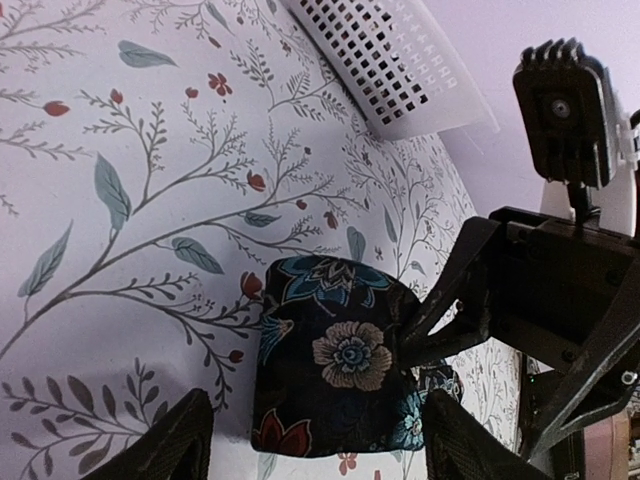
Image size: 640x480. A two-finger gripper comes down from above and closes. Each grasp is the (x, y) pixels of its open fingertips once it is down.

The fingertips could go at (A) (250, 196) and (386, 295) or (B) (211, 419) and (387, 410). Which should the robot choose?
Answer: B

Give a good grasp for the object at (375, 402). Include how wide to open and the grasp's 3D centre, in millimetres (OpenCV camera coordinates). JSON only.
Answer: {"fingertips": [[294, 245], [351, 467]], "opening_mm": 90, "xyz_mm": [2, 46, 120]}

